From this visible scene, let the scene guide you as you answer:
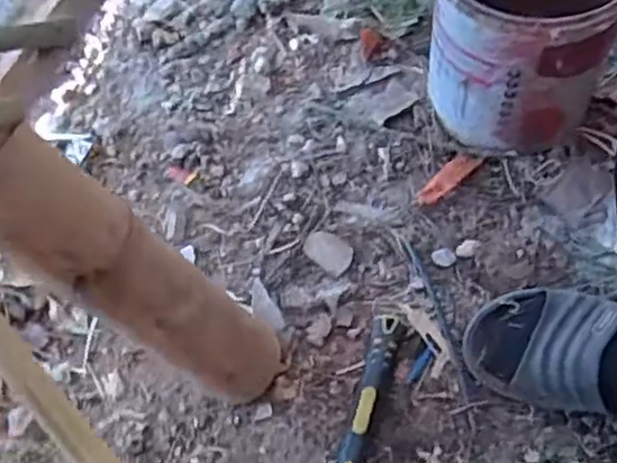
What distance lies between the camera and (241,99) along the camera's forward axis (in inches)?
33.51

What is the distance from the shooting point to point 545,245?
2.397 feet

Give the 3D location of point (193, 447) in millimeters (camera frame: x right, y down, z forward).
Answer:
(-105, 199, 653)

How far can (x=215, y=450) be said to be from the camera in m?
0.646

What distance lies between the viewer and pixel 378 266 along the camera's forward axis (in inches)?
28.54

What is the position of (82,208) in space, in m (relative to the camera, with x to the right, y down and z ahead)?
(-0.152, -0.015, 0.484)

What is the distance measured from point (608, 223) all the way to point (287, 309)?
0.335m

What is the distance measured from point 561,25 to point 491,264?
0.237 metres

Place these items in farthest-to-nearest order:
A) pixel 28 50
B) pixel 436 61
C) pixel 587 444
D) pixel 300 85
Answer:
pixel 300 85
pixel 436 61
pixel 587 444
pixel 28 50

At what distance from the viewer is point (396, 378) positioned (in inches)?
26.27

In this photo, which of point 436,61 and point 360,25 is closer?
point 436,61

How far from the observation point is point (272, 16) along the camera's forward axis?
89.9 cm

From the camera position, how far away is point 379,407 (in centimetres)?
65.4

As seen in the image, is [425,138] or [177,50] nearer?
[425,138]

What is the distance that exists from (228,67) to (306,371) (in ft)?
1.280

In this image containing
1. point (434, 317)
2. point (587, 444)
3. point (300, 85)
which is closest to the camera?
point (587, 444)

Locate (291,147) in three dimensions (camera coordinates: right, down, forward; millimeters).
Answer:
(-19, -93, 804)

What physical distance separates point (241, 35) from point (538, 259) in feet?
1.480

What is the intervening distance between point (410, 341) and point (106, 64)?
20.10 inches

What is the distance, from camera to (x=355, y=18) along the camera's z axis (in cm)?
87.3

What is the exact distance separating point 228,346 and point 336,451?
0.469 ft

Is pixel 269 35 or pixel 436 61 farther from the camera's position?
pixel 269 35

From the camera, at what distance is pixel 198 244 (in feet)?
2.466
